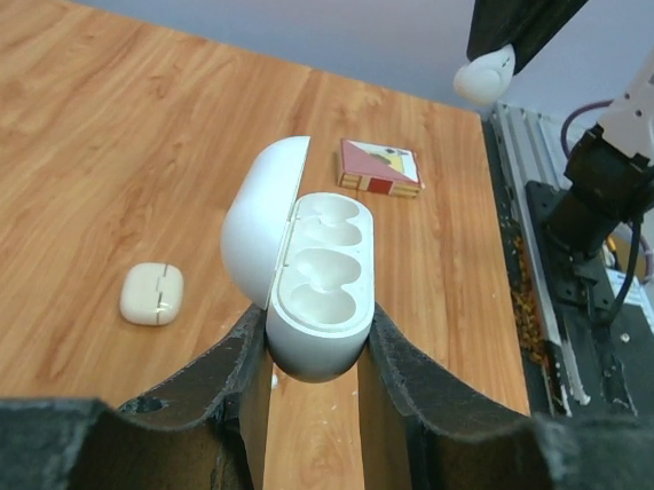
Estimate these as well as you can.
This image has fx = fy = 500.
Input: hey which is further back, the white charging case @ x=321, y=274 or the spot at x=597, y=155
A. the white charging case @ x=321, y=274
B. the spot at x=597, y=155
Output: B
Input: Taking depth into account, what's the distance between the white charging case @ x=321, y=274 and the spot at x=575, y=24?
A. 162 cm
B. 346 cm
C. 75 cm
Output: C
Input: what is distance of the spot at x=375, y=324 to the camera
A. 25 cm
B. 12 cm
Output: B
